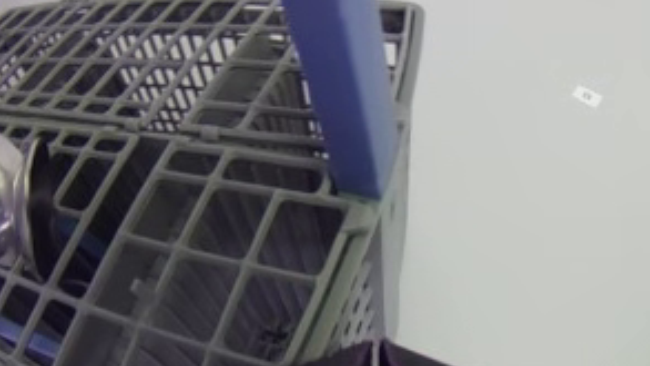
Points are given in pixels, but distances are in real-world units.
Query: Between the spot at (560, 47) and the spot at (183, 143), what's the distance?
Result: About 29.7cm
Query: does the spot at (560, 47) sit further than 60cm away from the lens
(yes/no)
Result: No
Query: As seen in the photo, which lies farther from the camera: the spot at (597, 140) or the spot at (12, 225)?
Result: The spot at (597, 140)
